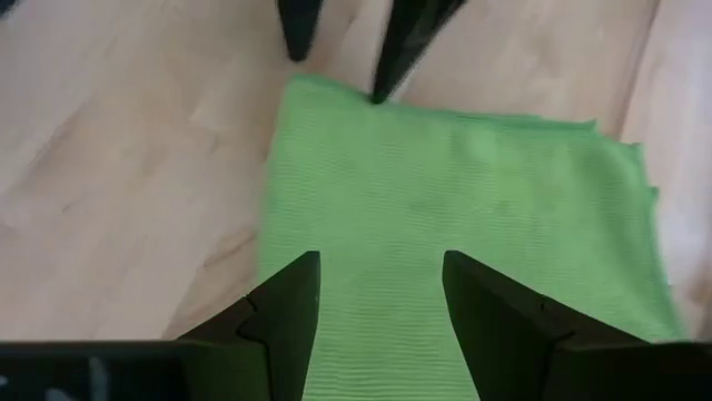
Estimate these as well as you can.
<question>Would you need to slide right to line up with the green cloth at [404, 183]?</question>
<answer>Yep.</answer>
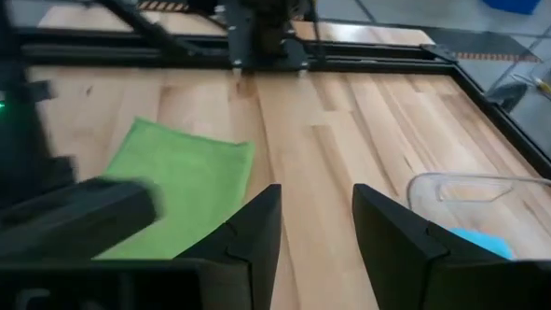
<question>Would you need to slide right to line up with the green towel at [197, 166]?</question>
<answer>Nope.</answer>
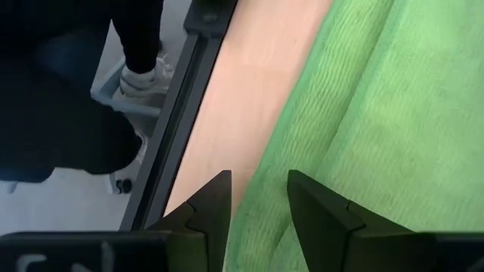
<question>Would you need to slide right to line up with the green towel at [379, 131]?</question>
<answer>Yep.</answer>
